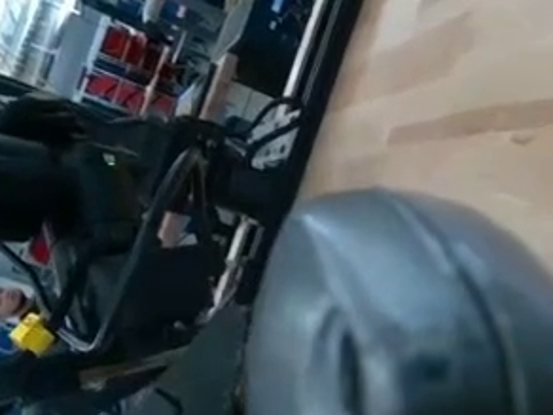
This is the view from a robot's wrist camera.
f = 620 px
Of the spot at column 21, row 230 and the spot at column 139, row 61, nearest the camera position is the spot at column 21, row 230.
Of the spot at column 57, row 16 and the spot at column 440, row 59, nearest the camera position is the spot at column 440, row 59.
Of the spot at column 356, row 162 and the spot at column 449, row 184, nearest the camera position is the spot at column 449, row 184.
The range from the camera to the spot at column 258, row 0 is 196 cm.
